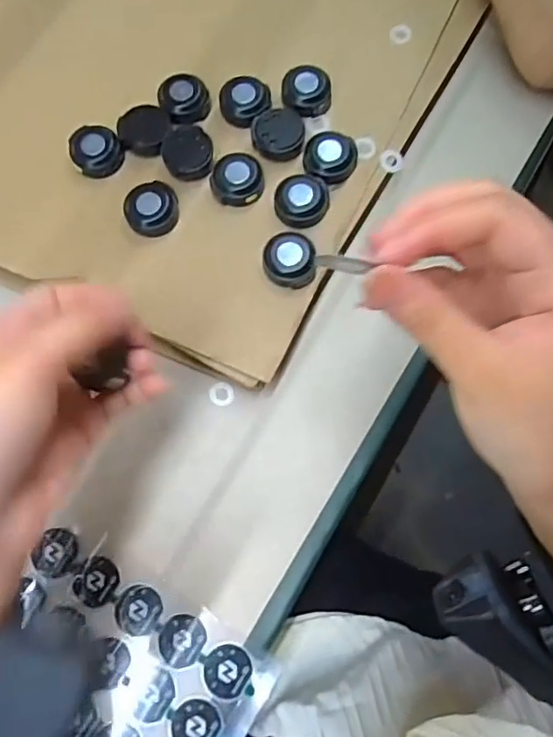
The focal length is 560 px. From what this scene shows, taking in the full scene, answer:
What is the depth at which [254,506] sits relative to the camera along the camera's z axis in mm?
301

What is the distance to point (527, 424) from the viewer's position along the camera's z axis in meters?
0.172

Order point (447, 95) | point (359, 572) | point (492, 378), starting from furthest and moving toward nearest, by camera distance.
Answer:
point (359, 572) > point (447, 95) > point (492, 378)

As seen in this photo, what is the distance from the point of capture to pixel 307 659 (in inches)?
15.68

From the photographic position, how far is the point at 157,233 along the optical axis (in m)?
0.319

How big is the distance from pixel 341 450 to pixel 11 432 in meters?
0.181

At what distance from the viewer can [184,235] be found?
32.2 centimetres

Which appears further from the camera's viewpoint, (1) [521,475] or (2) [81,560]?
(2) [81,560]

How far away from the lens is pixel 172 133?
0.325 metres

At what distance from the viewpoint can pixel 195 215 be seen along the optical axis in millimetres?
324

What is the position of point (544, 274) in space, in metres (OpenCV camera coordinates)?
(0.079, -0.028, 0.164)

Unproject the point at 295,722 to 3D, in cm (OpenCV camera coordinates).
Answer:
(1.2, 21.7, 34.5)

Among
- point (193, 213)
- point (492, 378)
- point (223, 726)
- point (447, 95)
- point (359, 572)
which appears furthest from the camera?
point (359, 572)

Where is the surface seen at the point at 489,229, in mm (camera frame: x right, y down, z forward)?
(63, -41, 166)

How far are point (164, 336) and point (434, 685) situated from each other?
27.7 cm

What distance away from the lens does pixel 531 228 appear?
0.163 metres

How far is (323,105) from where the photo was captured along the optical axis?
1.109ft

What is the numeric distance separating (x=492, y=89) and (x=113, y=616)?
15.45 inches

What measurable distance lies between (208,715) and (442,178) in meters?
0.329

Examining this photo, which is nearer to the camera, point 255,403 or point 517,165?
point 255,403

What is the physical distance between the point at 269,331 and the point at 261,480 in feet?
0.267

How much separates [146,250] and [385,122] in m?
0.164

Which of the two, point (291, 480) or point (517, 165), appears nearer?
point (291, 480)
